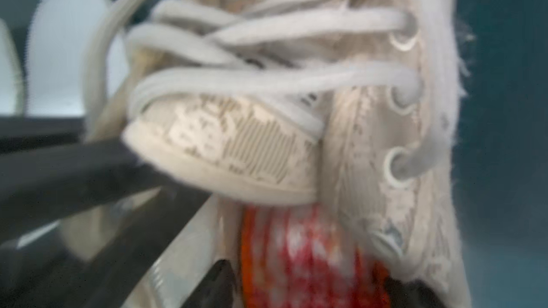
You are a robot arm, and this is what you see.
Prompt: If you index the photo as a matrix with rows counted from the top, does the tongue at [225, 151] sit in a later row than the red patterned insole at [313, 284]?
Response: No.

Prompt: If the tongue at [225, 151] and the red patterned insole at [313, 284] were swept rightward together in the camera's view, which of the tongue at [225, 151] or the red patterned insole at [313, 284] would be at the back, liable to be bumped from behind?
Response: The tongue.

